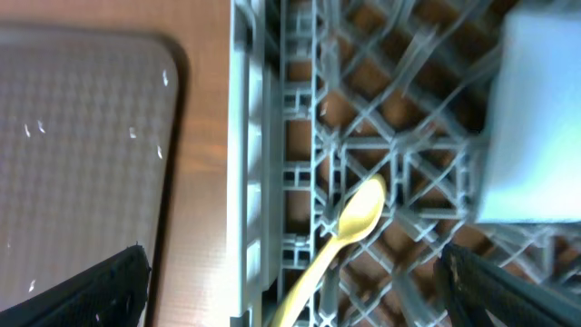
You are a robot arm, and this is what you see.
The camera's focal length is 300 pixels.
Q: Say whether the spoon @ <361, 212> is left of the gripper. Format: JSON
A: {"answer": false}
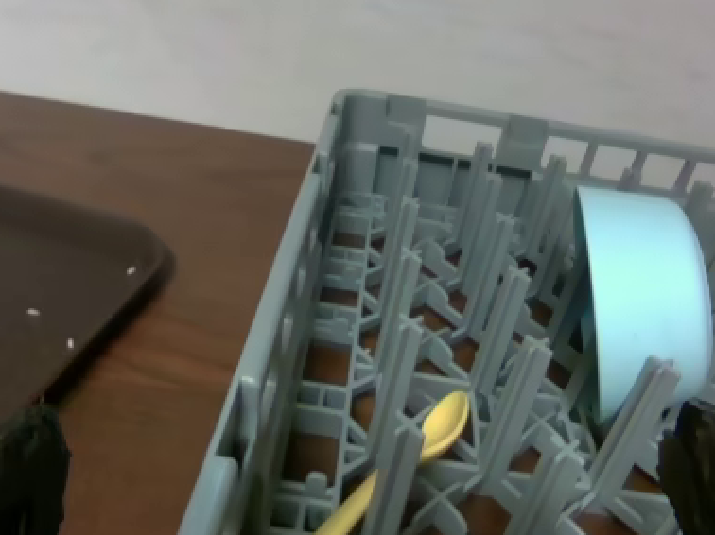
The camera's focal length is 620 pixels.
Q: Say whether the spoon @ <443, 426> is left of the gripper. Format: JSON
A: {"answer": false}
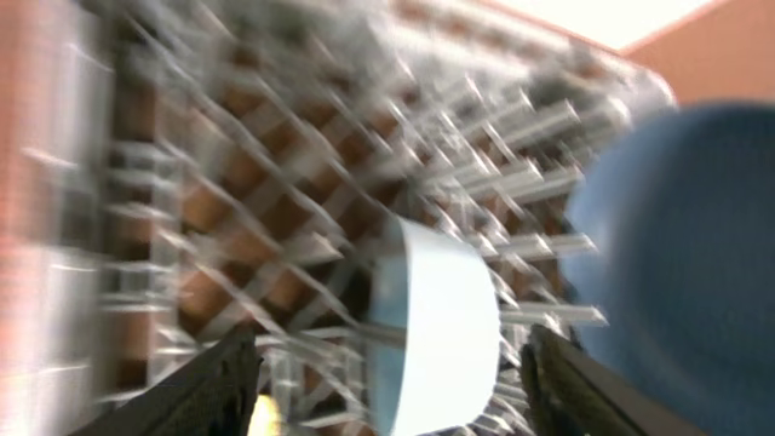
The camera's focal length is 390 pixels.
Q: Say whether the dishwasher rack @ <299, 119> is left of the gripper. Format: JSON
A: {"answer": true}
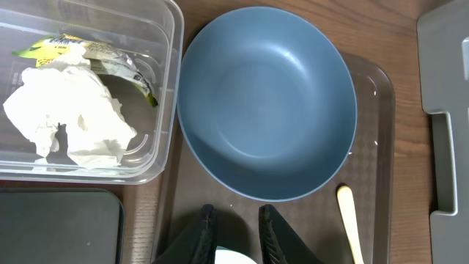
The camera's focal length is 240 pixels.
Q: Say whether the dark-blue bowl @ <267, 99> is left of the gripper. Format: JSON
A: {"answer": false}
